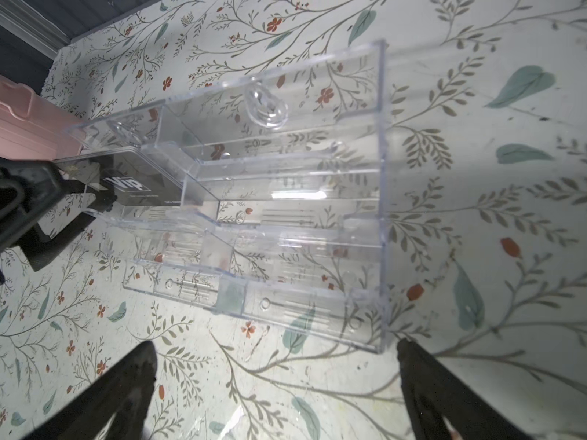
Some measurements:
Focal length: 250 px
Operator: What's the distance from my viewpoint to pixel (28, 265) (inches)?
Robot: 12.7 in.
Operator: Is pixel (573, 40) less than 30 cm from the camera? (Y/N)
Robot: Y.
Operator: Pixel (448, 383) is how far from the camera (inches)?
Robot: 3.1 in.
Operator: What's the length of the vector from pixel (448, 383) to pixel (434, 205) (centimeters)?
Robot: 9.6 cm.
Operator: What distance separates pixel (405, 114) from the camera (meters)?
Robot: 0.167 m.
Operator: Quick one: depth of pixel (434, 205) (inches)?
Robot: 5.9 in.
